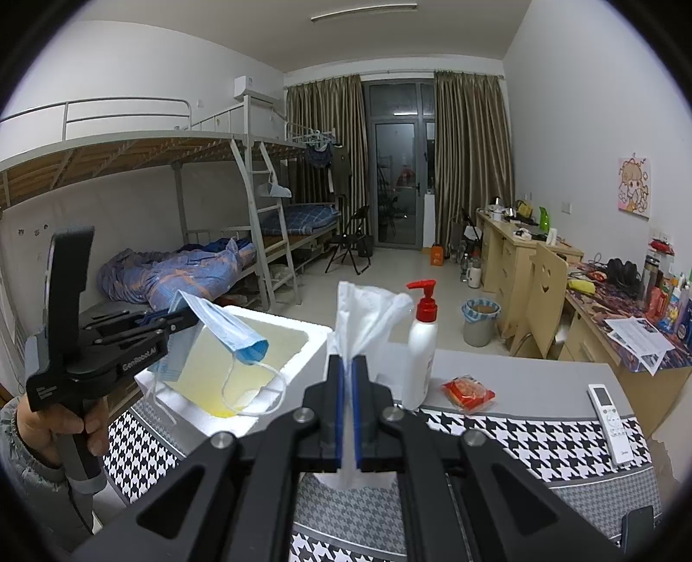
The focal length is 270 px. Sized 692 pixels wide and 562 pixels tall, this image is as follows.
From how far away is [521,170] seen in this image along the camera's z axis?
8.154ft

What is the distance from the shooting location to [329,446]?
0.067 metres

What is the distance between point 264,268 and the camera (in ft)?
6.255

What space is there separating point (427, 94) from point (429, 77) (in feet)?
0.966

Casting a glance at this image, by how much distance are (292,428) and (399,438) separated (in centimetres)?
3.3

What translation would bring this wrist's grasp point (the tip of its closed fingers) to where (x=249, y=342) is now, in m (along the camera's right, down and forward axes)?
(-0.079, 0.002, 0.071)

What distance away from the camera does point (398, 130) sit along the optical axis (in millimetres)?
3291

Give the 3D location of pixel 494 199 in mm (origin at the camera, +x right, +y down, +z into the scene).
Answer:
(1967, -1272, 2975)

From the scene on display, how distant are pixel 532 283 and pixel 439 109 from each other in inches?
116.95

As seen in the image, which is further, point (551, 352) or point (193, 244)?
point (193, 244)

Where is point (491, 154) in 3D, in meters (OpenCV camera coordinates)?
(1.958, -1.906, 2.842)

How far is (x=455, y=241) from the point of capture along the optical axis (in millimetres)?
3172

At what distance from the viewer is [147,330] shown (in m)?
0.160

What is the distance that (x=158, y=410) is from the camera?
0.709ft

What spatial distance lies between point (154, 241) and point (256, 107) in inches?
93.66

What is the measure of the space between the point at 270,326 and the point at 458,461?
0.285m

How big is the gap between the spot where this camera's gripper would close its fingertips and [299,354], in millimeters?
139

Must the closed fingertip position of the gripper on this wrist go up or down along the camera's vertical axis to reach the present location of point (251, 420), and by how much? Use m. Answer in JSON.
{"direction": "down", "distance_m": 0.060}

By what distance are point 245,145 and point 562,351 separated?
230.4 cm

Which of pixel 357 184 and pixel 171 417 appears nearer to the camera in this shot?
pixel 171 417

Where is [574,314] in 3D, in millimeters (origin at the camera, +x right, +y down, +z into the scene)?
(828, 73, 697)

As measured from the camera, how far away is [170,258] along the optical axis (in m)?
1.662

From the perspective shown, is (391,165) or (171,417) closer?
(171,417)

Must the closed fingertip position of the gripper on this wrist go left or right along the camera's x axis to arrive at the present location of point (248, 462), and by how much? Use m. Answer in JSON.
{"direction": "left", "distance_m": 0.030}

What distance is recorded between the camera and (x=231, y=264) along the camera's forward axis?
5.150ft

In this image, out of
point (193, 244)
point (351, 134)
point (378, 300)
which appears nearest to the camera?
point (378, 300)

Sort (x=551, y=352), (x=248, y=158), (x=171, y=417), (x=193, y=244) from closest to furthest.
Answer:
(x=171, y=417) → (x=551, y=352) → (x=248, y=158) → (x=193, y=244)
